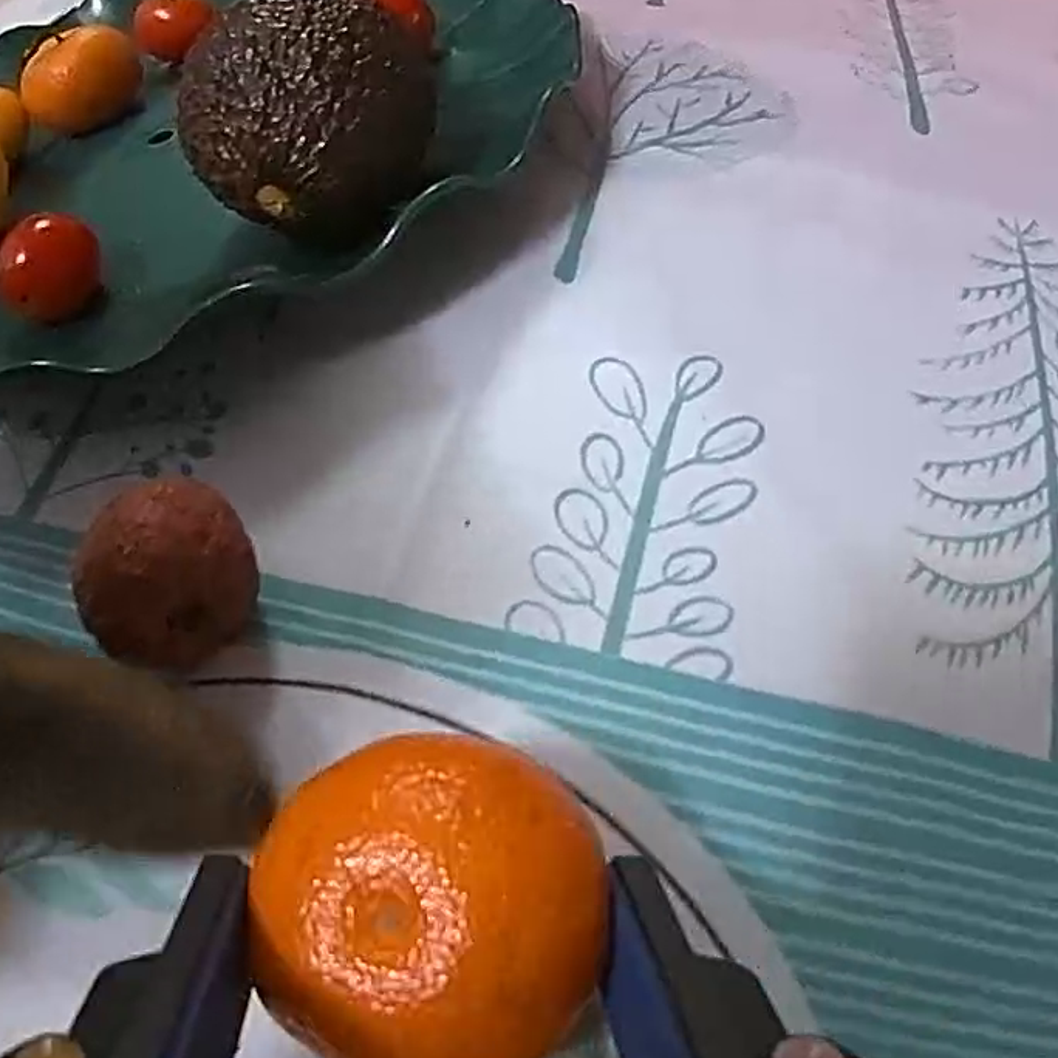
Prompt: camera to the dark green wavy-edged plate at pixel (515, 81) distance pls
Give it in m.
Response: ~0.213 m

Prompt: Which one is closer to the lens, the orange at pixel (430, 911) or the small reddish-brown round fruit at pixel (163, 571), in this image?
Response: the orange

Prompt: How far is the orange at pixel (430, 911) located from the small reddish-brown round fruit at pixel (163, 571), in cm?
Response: ~7.4 cm

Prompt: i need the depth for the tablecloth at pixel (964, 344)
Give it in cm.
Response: ~17.1 cm

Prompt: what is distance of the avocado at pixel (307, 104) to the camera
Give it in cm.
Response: ~16.7 cm

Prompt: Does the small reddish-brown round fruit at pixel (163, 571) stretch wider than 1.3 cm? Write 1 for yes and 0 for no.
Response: 1

